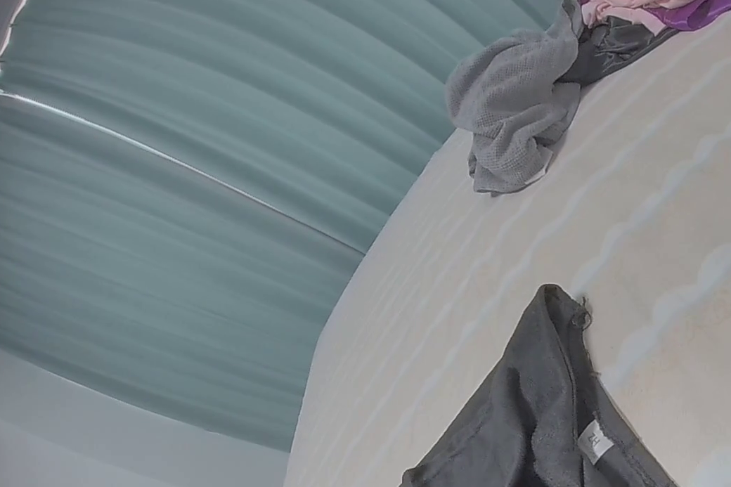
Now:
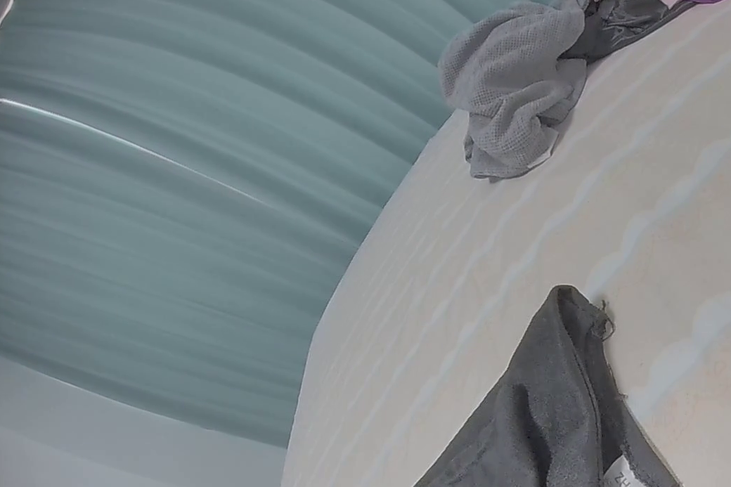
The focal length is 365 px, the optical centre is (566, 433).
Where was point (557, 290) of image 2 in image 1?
[544, 288]
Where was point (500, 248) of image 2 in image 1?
[499, 255]
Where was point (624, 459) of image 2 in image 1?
[596, 422]
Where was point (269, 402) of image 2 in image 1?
[272, 405]
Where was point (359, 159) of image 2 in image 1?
[366, 169]
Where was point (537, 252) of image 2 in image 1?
[531, 258]
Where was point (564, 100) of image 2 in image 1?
[558, 122]
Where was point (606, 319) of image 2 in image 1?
[585, 312]
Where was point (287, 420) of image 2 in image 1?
[290, 422]
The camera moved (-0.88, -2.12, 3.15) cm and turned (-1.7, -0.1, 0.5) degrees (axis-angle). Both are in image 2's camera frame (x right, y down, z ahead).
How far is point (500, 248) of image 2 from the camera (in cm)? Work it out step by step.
Same point in image 1: (499, 255)
Lens distortion: too large to triangulate
Depth: about 27.6 cm
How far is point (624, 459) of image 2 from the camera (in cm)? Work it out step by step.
Same point in image 1: (596, 422)
Lens distortion: small
Without the rotation = (596, 422) rotated by (1.7, 0.1, -0.5) degrees = (597, 411)
Disparity in y = 411 - 459 = -48 px
Pixels from centre = 411 - 433 = -22 px
Depth = (focal length * move down - pixels from centre * move ahead) / disparity = (365 * (-2.12) - (-22) * 3.15) / (-48) = (-773.8 - (-69.3)) / (-48) = -704.5 / (-48) = 14.7 cm
